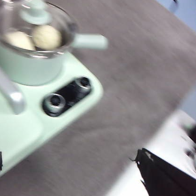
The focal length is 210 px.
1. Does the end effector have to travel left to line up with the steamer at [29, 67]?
yes
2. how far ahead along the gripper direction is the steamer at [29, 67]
around 273 millimetres
